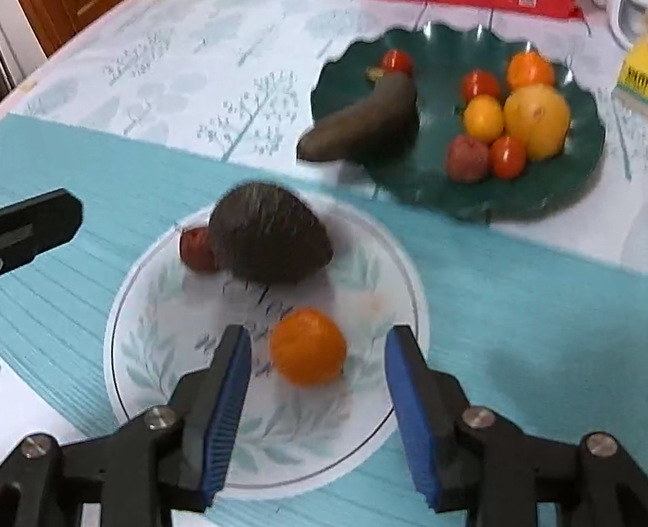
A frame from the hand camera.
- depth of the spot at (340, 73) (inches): 14
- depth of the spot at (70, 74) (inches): 19
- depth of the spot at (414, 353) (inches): 4
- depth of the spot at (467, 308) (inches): 9
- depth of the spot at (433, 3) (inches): 18
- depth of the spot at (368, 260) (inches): 10
